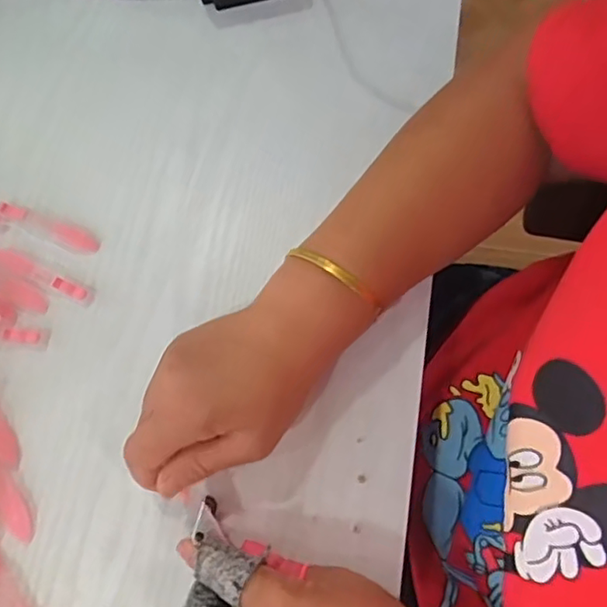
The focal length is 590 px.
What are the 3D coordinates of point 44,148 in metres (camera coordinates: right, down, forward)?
(-0.187, -0.113, 0.419)

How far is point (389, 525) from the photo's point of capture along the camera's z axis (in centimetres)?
34.1

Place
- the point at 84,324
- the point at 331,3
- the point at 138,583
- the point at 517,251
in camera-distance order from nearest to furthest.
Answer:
1. the point at 138,583
2. the point at 84,324
3. the point at 331,3
4. the point at 517,251

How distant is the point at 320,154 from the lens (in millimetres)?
413

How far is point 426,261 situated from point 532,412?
3.77 inches

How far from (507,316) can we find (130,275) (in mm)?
277

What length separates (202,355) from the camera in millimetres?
315

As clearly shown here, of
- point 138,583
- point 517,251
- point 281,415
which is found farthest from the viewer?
point 517,251

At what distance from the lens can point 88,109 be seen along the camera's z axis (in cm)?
42.4

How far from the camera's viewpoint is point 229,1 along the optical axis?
44.4cm

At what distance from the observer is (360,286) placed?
1.044 ft

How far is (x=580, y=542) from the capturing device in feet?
0.870

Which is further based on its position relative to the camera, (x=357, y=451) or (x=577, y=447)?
(x=357, y=451)

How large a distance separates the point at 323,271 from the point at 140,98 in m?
0.216

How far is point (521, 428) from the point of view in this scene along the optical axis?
11.75 inches

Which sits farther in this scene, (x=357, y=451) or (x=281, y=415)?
(x=357, y=451)

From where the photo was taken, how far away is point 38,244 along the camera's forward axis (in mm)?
405

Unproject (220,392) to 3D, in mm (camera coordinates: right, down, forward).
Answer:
(-43, 44, 302)

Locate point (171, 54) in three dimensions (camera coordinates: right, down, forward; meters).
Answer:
(-0.101, -0.190, 0.439)

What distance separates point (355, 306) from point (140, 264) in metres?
0.163

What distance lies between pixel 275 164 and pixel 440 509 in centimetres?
25.9

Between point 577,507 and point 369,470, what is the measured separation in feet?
0.380
